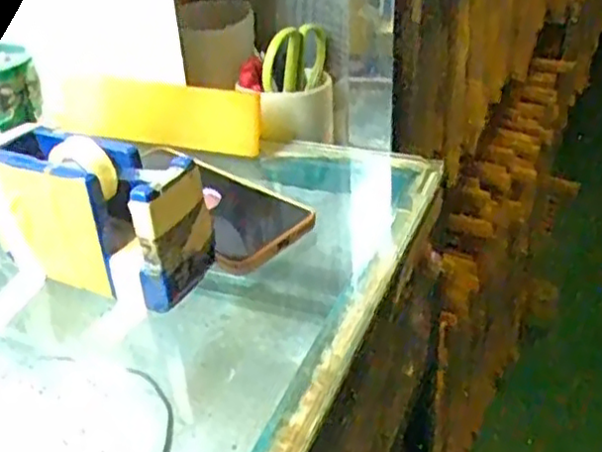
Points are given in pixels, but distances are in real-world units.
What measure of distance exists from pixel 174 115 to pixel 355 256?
19.5 centimetres

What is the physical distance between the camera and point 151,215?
0.359m

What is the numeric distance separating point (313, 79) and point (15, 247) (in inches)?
12.36

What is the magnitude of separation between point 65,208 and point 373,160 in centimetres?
25.4

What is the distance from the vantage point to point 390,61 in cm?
53.5

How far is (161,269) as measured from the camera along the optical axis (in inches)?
14.75

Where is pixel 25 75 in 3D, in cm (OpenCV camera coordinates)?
(-17.7, -9.6, 44.6)

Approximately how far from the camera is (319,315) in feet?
2.121

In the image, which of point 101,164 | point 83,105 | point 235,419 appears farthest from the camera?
point 83,105

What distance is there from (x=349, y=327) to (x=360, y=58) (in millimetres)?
263

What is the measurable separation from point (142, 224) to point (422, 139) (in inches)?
15.43

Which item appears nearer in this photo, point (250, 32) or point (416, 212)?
point (416, 212)

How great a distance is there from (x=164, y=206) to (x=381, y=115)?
251mm

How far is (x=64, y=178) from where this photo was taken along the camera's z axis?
14.78 inches

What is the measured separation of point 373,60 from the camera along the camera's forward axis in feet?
1.805

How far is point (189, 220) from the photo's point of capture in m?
0.388

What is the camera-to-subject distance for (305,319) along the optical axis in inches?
25.30

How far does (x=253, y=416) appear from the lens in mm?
553

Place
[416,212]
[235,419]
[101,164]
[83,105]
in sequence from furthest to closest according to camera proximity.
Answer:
[83,105]
[235,419]
[416,212]
[101,164]

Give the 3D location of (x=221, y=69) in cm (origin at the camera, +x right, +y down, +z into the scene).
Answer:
(-7.6, -14.9, 66.5)

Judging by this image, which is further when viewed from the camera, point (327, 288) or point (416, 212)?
point (327, 288)

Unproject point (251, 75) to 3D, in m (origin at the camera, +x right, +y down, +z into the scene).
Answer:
(-0.042, -0.128, 0.594)

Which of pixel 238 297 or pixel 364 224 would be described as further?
pixel 238 297
